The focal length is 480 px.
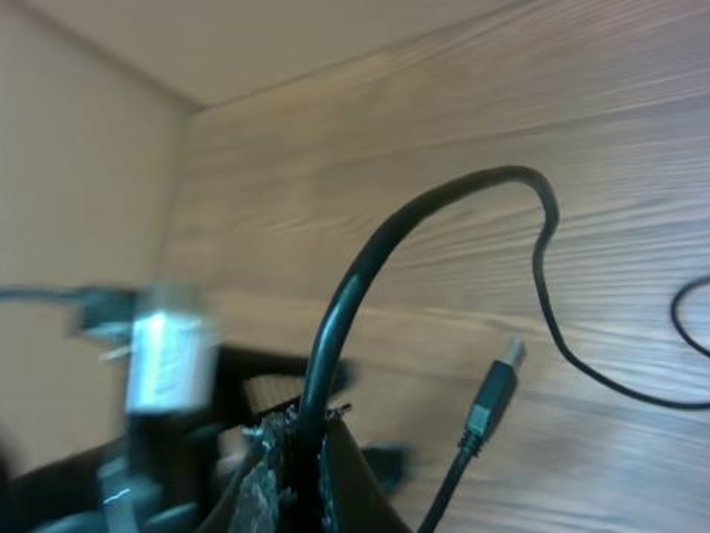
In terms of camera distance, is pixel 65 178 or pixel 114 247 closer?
pixel 65 178

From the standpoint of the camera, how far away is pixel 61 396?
0.82m

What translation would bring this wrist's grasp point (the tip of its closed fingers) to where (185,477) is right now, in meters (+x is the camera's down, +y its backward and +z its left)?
(0.052, -0.098, 0.062)

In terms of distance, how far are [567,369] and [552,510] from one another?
0.13 metres

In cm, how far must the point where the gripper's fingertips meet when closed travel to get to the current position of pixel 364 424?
52.8

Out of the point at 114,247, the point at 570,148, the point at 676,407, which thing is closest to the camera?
the point at 676,407

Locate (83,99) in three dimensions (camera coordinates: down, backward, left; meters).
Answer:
(-0.304, -0.833, 0.496)

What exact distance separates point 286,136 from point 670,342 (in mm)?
605

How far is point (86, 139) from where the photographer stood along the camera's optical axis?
0.84 metres

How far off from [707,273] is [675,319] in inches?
1.81

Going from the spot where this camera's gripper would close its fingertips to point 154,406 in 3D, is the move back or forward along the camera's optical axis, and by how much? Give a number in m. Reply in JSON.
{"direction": "forward", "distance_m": 0.103}

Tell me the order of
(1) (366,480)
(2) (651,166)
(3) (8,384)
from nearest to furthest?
1. (1) (366,480)
2. (2) (651,166)
3. (3) (8,384)

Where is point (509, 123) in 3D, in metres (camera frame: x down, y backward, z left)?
(-0.164, -0.565, -0.176)

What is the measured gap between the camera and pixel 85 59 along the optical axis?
0.83 m

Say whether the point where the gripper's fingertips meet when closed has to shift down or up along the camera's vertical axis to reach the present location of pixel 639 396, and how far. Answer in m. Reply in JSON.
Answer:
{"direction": "down", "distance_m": 0.079}

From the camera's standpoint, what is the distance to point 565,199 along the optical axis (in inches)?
20.06

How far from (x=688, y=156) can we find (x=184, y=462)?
48.7 centimetres

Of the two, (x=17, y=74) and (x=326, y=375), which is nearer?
(x=326, y=375)

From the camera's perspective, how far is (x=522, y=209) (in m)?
0.53

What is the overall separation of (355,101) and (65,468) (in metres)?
0.63

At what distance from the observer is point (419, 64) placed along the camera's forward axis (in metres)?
0.66

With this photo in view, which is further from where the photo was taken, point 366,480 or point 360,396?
point 360,396

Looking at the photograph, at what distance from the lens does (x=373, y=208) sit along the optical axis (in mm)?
659

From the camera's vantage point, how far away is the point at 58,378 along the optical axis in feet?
2.67

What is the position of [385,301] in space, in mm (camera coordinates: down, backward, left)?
(44, -616, -37)

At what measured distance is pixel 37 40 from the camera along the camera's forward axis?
76.6cm

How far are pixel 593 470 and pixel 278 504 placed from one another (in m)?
0.47
